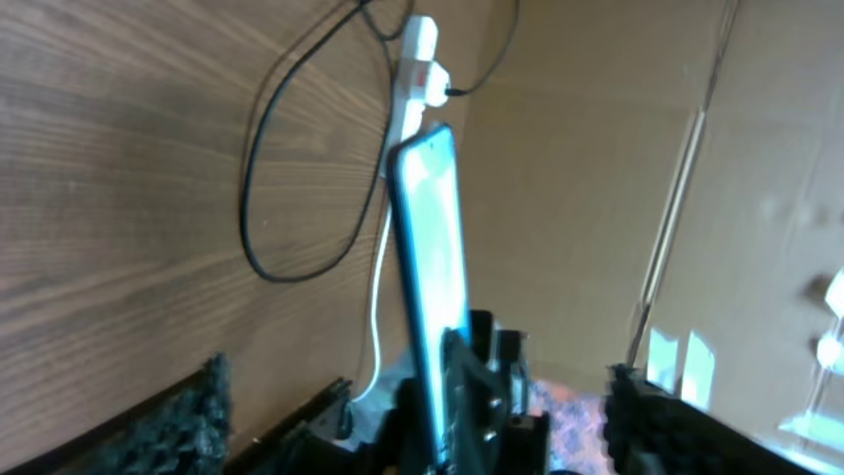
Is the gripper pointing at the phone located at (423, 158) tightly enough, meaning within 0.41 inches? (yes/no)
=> no
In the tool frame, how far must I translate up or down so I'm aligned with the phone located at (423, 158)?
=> up: 0.9 inches
